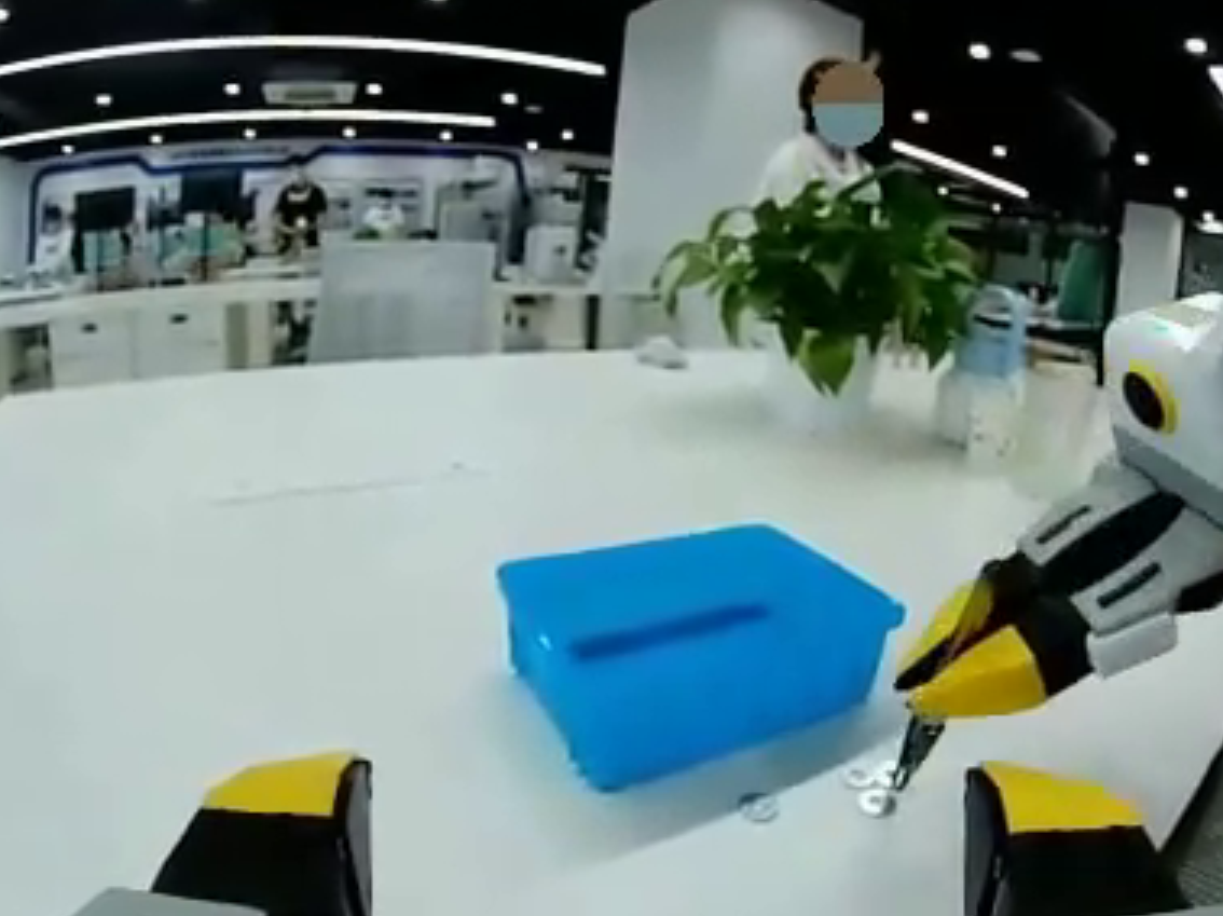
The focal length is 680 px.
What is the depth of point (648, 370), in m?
1.135
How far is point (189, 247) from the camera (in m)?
3.997
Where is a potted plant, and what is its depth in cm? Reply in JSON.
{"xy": [855, 273], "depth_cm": 72.5}
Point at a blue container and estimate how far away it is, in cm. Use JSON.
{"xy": [684, 648], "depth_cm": 35.5}
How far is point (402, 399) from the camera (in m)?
0.834
